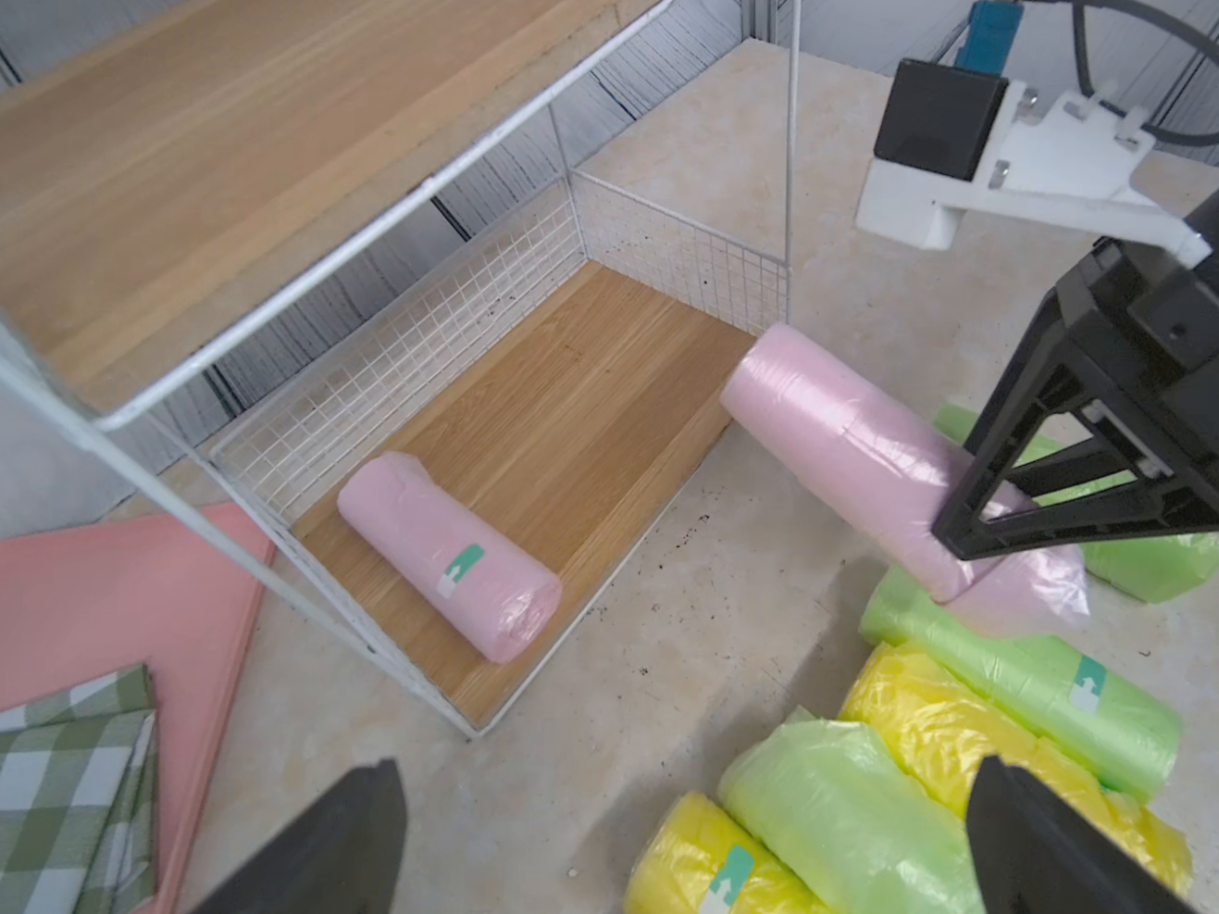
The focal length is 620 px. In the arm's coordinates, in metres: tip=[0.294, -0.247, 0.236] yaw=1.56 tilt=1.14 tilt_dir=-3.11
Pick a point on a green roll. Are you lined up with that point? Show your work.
Green roll: at (1111, 725)
Where the gripper would land if lowered vertically: (715, 890)
Gap right in the picture ~ 0.164 m
Gap up in the picture ~ 0.050 m
Picture right, in the arm's axes = (cos(yaw), sin(yaw)) = (cos(1.56), sin(1.56)) = (0.011, 1.000)
Picture up, in the arm's axes = (-sin(yaw), cos(yaw)) = (-1.000, 0.011)
Move = gap right * picture right + gap up * picture up = 0.164 * (0.011, 1.000) + 0.050 * (-1.000, 0.011) = (-0.048, 0.165) m
New position = tip + move = (0.294, -0.247) + (-0.048, 0.165) = (0.246, -0.082) m
Distance to move = sqrt((-0.048)**2 + 0.165**2) = 0.172 m
Lined up (within 0.02 m)? 0.172 >= 0.02, so no
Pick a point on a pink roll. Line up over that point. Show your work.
Pink roll: at (481, 582)
Where the gripper would land if lowered vertically: (715, 890)
Gap right in the picture ~ -0.107 m
Gap up in the picture ~ 0.118 m
Picture right, in the arm's axes = (cos(yaw), sin(yaw)) = (cos(1.56), sin(1.56)) = (0.011, 1.000)
Picture up, in the arm's axes = (-sin(yaw), cos(yaw)) = (-1.000, 0.011)
Move = gap right * picture right + gap up * picture up = -0.107 * (0.011, 1.000) + 0.118 * (-1.000, 0.011) = (-0.119, -0.106) m
New position = tip + move = (0.294, -0.247) + (-0.119, -0.106) = (0.175, -0.353) m
Distance to move = sqrt((-0.119)**2 + (-0.106)**2) = 0.159 m
Lined up before moving (within 0.02 m)? 0.159 >= 0.02, so no
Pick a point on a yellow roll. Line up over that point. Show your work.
Yellow roll: at (938, 729)
Where the gripper would land if lowered vertically: (715, 890)
Gap right in the picture ~ 0.095 m
Gap up in the picture ~ 0.050 m
Picture right, in the arm's axes = (cos(yaw), sin(yaw)) = (cos(1.56), sin(1.56)) = (0.011, 1.000)
Picture up, in the arm's axes = (-sin(yaw), cos(yaw)) = (-1.000, 0.011)
Move = gap right * picture right + gap up * picture up = 0.095 * (0.011, 1.000) + 0.050 * (-1.000, 0.011) = (-0.049, 0.096) m
New position = tip + move = (0.294, -0.247) + (-0.049, 0.096) = (0.245, -0.151) m
Distance to move = sqrt((-0.049)**2 + 0.096**2) = 0.108 m
Lined up before moving (within 0.02 m)? 0.108 >= 0.02, so no
